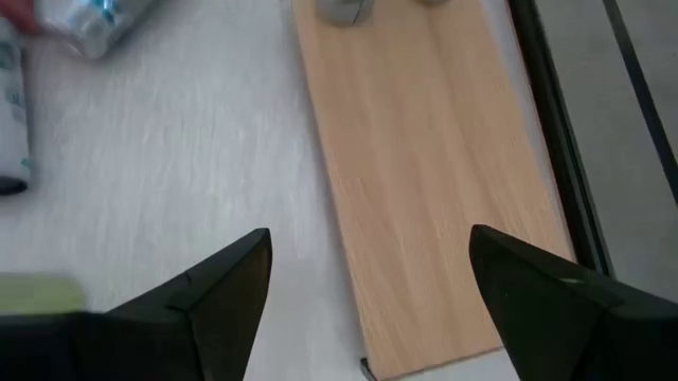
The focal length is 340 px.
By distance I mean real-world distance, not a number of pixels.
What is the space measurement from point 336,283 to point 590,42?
173.1 cm

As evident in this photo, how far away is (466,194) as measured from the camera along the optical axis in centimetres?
31.0

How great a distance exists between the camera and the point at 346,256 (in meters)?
0.284

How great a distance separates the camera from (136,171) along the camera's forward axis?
0.322m

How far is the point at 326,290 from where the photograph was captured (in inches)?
12.53

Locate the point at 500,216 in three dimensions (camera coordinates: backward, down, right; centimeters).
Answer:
(-30.9, 2.3, 14.4)

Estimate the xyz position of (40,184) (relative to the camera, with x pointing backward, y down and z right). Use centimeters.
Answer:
(-30.9, -0.6, -26.9)

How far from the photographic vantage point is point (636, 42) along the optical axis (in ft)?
4.921

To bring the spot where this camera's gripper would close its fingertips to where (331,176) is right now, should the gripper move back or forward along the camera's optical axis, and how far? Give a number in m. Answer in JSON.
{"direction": "forward", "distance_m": 0.189}

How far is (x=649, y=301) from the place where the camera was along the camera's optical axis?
0.065 meters

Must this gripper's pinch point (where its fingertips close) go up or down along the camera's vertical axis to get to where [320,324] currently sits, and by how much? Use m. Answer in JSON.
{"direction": "down", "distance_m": 0.102}

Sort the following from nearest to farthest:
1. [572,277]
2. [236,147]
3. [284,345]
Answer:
[572,277]
[284,345]
[236,147]

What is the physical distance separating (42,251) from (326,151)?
0.855 ft

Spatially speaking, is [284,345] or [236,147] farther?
[236,147]

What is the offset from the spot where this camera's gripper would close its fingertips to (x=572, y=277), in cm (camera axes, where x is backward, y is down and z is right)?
(3.5, 0.0, 4.0)

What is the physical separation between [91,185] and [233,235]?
0.137 meters

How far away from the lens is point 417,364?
0.887ft

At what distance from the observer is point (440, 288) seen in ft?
0.940

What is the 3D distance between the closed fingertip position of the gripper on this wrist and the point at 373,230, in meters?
0.184

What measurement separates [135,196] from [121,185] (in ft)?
0.054

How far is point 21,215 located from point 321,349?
28.9 cm

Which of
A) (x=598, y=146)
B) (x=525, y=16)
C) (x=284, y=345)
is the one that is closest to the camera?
(x=284, y=345)

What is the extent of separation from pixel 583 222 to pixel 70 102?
0.524 meters

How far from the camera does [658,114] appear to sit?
142.6cm

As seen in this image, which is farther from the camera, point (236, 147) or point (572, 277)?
point (236, 147)

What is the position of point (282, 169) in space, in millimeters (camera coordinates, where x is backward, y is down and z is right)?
(-339, -20, -56)

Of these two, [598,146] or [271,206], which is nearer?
[271,206]
